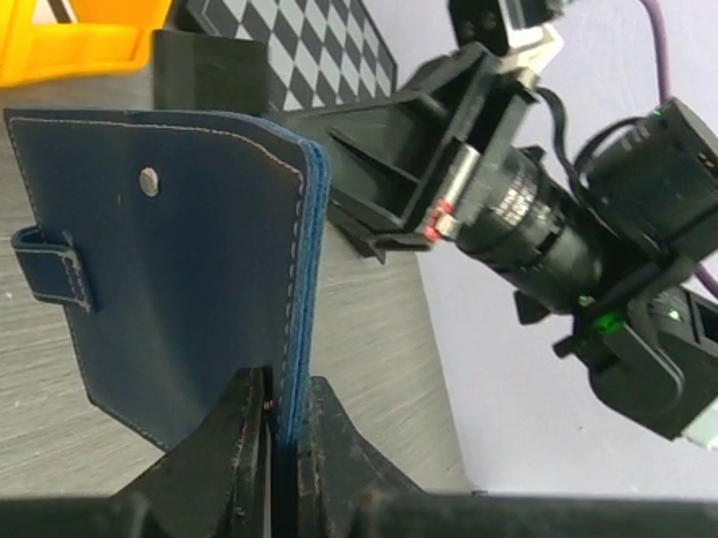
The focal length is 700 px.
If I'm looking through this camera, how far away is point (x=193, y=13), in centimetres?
The depth is 49.3 cm.
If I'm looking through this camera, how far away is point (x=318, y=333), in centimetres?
The depth is 59.5 cm.
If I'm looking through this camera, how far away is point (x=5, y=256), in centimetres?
The depth is 32.7 cm.
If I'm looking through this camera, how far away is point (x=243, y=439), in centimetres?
The depth is 10.0 cm.
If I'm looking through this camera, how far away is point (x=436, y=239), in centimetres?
The depth is 32.0 cm.
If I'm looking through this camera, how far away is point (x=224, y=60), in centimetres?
The depth is 29.8 cm.
